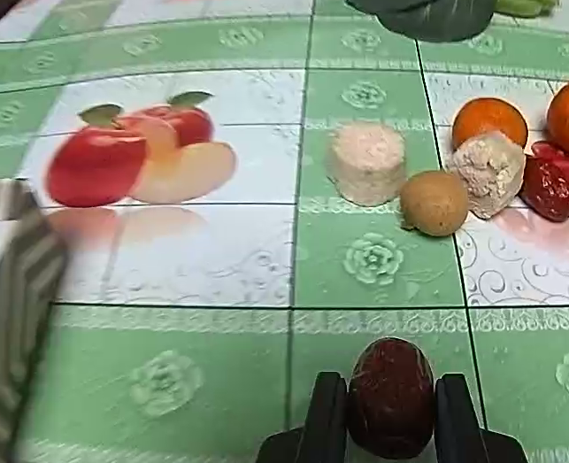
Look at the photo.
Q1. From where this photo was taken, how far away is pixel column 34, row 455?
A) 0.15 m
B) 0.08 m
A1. A)

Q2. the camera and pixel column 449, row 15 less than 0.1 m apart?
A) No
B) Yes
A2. A)

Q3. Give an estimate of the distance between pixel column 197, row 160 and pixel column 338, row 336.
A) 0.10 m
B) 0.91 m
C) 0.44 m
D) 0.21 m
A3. A)

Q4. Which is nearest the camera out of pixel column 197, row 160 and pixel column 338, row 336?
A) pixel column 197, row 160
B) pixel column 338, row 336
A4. B)

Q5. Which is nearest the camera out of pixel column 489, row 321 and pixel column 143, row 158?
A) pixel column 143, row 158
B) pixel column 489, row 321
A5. B)

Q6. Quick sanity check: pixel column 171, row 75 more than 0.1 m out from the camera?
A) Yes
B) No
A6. A)

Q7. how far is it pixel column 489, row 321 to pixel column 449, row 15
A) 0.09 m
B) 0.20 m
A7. B)

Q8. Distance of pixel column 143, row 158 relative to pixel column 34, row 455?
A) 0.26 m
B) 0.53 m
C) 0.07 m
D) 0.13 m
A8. D)

